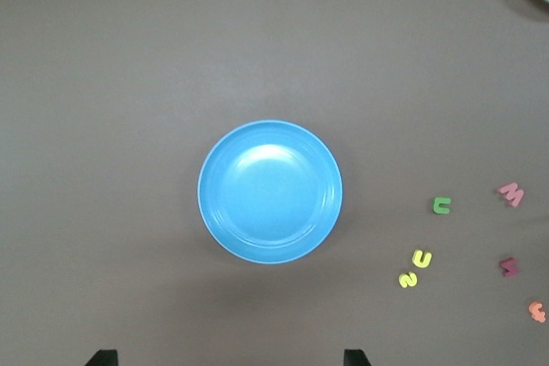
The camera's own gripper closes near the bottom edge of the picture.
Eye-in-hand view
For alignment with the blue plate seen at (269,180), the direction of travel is right.
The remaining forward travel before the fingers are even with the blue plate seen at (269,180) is 382 millimetres.
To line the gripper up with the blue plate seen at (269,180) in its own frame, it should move 28 millimetres right and 76 millimetres up.
